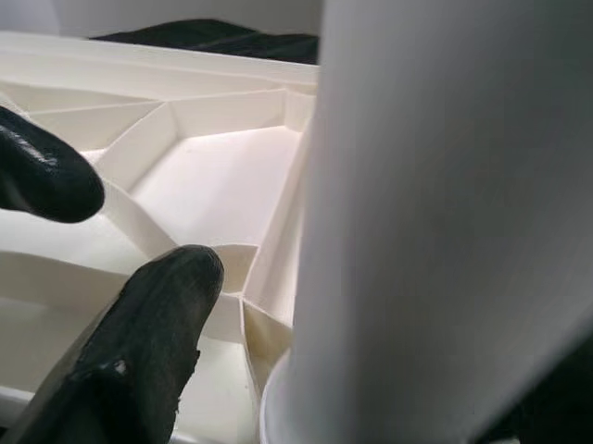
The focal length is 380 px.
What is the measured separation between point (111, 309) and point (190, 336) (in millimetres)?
16

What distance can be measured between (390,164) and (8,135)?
0.322 ft

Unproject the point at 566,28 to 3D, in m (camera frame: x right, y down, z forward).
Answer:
(0.028, -0.020, 0.039)

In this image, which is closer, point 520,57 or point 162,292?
point 520,57

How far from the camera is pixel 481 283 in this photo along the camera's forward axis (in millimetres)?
63

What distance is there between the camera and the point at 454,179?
52 mm

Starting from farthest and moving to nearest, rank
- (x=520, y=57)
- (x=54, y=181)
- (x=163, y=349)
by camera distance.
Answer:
(x=54, y=181)
(x=163, y=349)
(x=520, y=57)

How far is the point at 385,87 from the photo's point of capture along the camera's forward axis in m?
0.068

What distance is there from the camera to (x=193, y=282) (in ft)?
0.259

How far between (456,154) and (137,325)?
56mm

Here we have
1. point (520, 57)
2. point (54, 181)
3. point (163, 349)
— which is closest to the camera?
point (520, 57)

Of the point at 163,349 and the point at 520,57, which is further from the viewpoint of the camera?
the point at 163,349

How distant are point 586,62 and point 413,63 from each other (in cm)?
2.6

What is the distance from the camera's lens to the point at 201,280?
8.3cm

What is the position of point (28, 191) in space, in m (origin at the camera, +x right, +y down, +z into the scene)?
(-0.066, -0.006, 0.091)

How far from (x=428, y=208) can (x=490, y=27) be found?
0.078 feet

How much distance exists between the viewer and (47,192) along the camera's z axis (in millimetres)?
91

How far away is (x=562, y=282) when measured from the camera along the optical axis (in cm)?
5.7

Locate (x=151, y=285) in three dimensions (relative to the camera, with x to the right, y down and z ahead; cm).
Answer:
(-2.8, 1.3, 7.2)

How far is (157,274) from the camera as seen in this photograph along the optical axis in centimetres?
7.7

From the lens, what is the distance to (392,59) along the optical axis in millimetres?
67

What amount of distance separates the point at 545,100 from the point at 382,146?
0.029 metres

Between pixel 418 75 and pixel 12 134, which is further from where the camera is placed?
pixel 12 134
